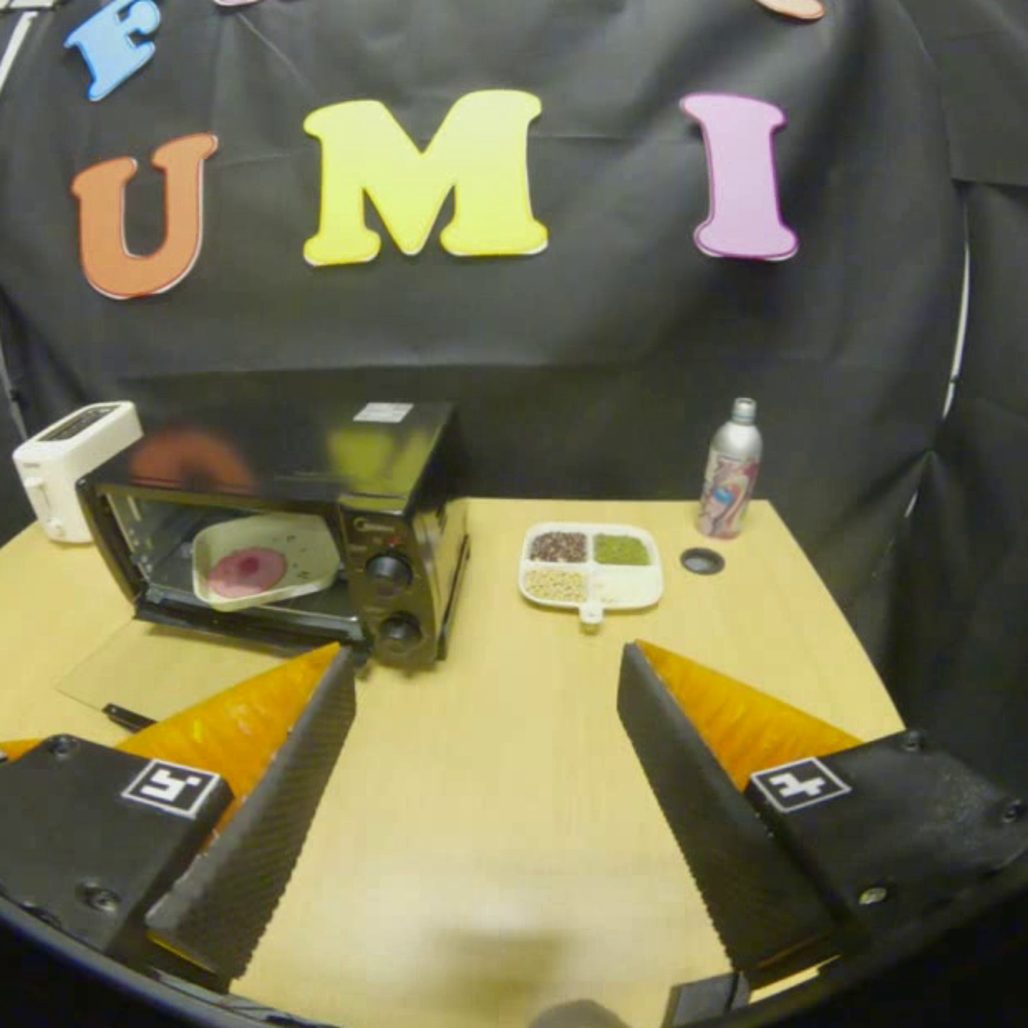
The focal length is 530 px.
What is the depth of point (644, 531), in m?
0.629
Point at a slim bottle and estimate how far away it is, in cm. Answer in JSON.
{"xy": [733, 451], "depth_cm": 59.5}
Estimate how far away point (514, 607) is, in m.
0.536
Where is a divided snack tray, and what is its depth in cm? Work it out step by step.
Location: (564, 581)
Endpoints: (519, 573), (662, 573)
Apparent span = 662 - 519 = 143 px
Real span: about 16.0 cm
Depth = focal length * real span / apparent span = 530 * 16.0 / 143 = 59.3 cm
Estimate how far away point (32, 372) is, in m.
0.881
